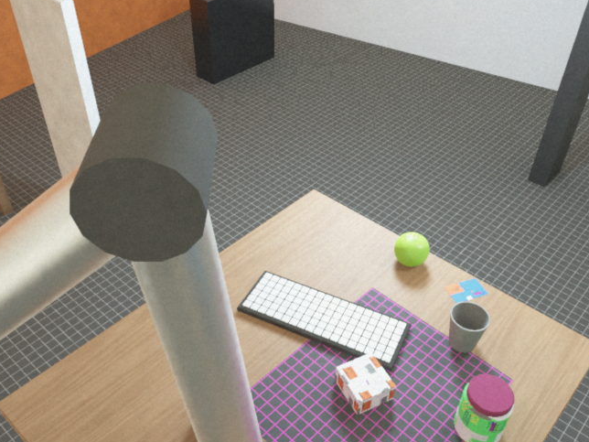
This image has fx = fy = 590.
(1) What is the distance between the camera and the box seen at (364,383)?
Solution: about 111 cm
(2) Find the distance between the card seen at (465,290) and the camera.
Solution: about 135 cm
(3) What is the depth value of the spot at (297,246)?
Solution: about 146 cm
